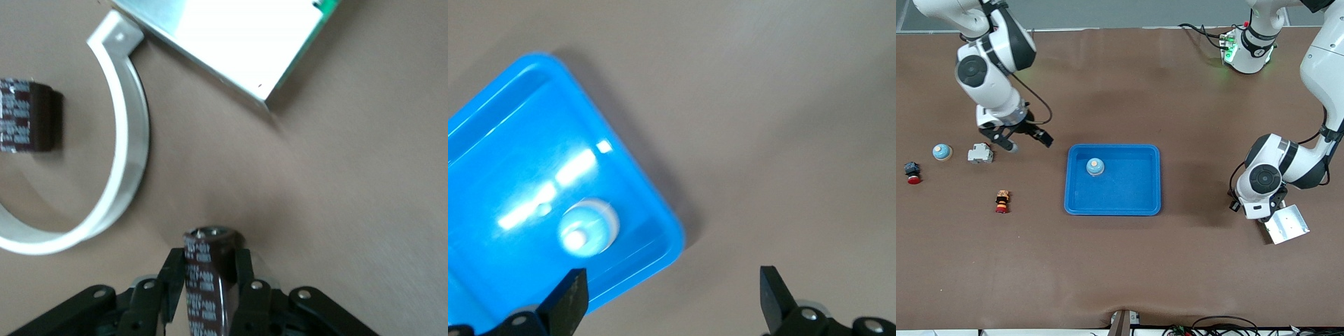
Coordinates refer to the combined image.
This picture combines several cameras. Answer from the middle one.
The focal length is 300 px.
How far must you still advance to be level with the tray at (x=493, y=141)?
18.2 cm
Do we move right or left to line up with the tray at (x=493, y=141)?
left
